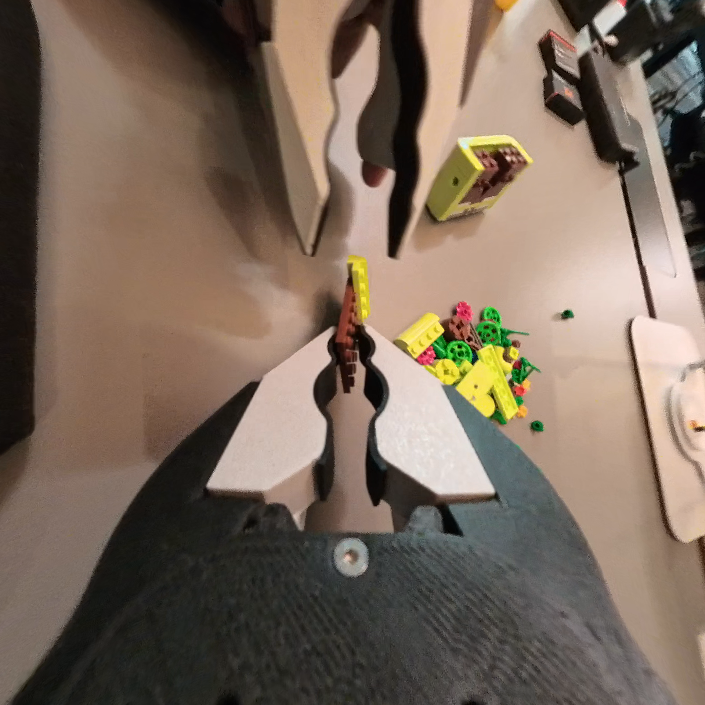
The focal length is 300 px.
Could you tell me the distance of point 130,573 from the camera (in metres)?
0.051

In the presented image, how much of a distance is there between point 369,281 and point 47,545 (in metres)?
0.178

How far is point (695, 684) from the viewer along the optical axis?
0.255 meters

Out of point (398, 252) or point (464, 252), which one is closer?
point (398, 252)

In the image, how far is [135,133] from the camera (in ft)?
0.453

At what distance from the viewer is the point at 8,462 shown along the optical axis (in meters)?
0.101

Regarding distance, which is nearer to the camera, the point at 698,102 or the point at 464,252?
the point at 464,252

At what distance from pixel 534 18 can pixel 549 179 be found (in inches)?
9.14

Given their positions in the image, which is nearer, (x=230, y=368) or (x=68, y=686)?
(x=68, y=686)

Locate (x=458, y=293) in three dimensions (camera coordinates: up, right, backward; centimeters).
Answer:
(4.2, 7.6, -21.3)

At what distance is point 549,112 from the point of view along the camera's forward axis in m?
0.329

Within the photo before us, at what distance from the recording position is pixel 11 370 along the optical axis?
0.094 meters

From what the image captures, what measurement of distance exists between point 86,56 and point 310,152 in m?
0.129

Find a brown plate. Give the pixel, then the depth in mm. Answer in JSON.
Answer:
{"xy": [348, 335], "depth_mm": 127}

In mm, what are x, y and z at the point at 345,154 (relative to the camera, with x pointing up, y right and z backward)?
(128, -5, -191)

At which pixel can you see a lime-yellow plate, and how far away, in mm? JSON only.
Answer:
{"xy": [360, 292], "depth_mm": 145}

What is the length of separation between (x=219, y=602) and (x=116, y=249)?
0.463 feet

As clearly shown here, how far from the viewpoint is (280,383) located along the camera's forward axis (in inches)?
3.71

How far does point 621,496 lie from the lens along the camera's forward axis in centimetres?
25.7
